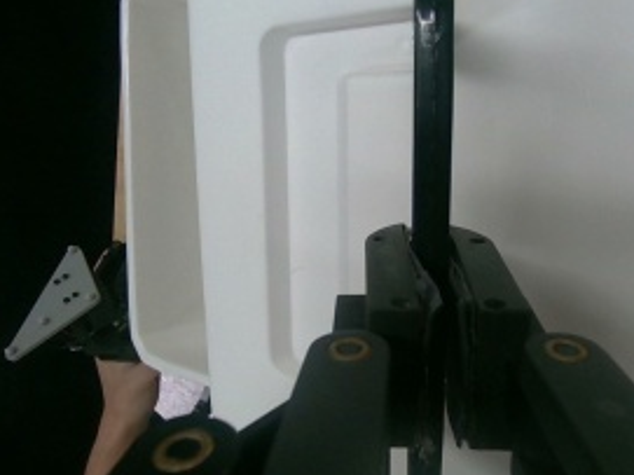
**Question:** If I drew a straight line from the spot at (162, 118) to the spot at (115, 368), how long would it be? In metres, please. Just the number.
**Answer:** 0.233

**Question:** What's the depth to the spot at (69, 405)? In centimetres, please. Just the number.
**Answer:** 127.7

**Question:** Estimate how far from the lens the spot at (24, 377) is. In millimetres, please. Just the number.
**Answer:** 1197

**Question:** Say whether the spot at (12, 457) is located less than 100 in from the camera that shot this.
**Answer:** Yes

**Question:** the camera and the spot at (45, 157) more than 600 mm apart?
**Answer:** Yes

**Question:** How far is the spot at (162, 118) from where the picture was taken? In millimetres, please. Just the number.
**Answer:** 346

